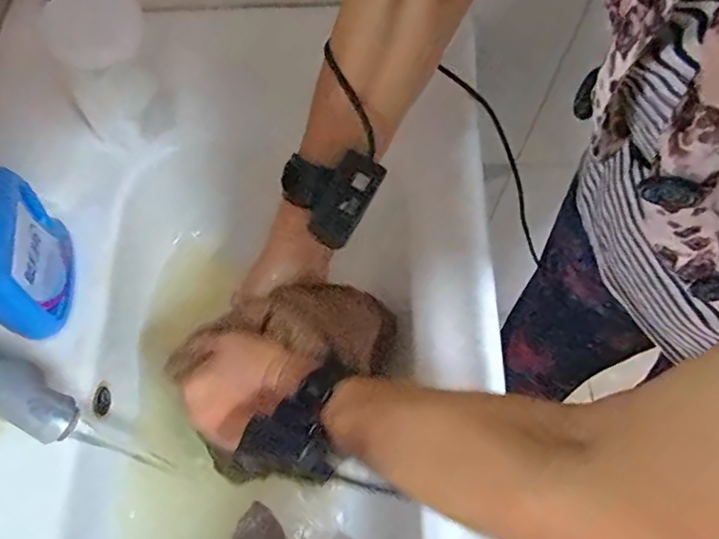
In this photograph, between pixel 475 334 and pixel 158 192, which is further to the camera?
pixel 158 192

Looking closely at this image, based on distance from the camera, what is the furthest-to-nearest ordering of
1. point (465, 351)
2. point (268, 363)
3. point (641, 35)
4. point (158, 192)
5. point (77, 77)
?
point (158, 192) > point (77, 77) > point (465, 351) > point (268, 363) > point (641, 35)

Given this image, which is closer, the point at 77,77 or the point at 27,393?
the point at 27,393

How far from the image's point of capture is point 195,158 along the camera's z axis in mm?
598

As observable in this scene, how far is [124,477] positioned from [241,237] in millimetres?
288

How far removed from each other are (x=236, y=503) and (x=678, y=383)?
430mm

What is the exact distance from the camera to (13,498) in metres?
0.431

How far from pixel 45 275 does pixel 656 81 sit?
43.4 centimetres

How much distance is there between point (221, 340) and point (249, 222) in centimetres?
23.5

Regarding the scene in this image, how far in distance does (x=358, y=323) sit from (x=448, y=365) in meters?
0.082

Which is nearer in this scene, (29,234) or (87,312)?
(29,234)

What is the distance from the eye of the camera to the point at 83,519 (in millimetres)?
455

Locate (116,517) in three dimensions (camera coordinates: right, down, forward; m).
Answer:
(-0.221, 0.225, 0.469)

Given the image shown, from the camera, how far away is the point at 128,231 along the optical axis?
1.834 feet

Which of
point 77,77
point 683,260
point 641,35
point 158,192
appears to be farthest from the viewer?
point 158,192

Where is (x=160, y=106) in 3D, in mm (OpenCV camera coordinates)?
(-207, -169, 566)

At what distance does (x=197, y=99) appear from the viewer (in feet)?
1.925

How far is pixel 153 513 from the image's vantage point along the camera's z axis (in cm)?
48.4

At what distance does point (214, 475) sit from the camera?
0.517m

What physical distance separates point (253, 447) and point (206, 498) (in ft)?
0.618

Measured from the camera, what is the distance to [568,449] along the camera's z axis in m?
0.237

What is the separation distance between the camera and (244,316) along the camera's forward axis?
0.451 m

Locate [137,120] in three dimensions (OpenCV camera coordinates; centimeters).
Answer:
(-22.8, -15.2, 55.5)
